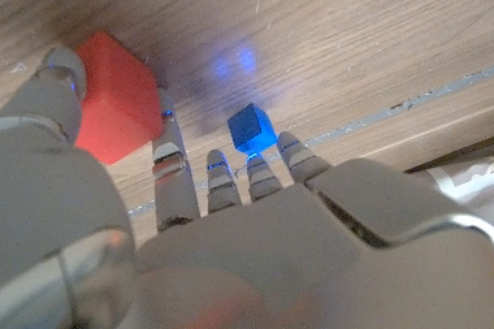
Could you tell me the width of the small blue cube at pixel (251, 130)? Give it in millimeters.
31

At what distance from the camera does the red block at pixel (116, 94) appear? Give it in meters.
0.125

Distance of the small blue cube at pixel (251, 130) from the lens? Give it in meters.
0.209

